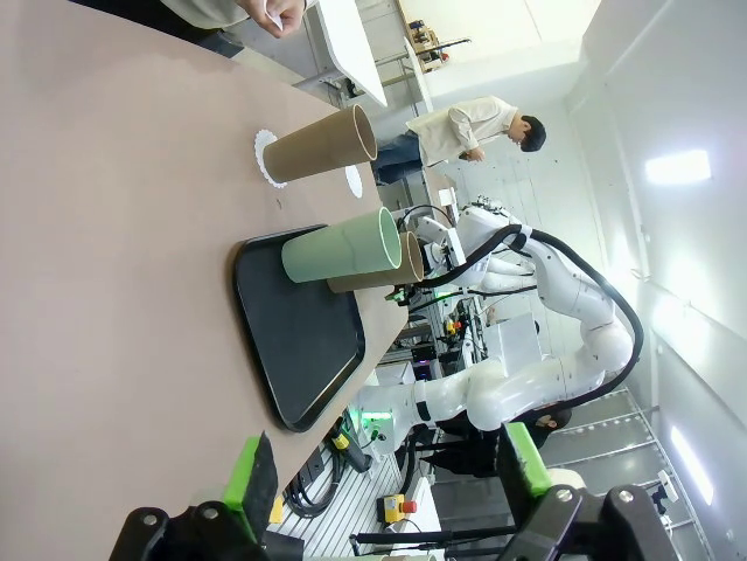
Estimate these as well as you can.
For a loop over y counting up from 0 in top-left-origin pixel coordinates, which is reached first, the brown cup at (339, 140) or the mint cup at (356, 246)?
The brown cup.
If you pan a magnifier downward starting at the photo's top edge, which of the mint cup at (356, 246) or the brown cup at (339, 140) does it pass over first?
The brown cup.
